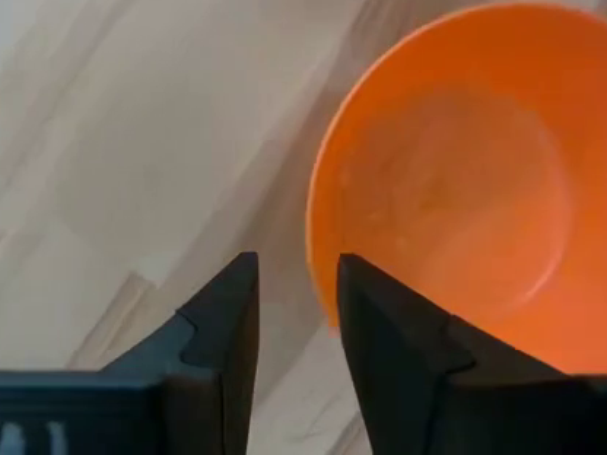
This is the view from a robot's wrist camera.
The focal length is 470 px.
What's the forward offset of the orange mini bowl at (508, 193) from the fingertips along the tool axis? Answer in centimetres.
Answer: 7.0 centimetres
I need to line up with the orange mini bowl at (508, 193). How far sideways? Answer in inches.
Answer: Right 3.2 inches
